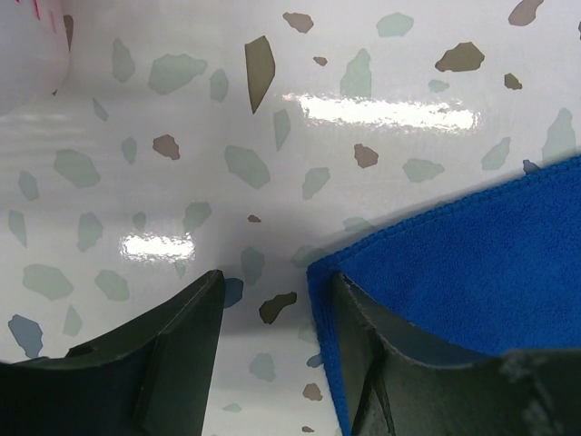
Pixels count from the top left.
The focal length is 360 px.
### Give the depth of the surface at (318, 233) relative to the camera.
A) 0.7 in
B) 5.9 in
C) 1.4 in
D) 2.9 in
B

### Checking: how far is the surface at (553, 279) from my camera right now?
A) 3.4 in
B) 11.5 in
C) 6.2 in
C

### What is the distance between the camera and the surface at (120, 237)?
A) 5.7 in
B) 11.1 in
A

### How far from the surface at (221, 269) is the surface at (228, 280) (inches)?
0.2 in

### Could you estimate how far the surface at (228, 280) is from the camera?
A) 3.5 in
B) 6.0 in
B

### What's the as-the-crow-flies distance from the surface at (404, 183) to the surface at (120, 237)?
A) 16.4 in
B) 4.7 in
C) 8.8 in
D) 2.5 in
B

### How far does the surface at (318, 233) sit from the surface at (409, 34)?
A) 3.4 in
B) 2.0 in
A

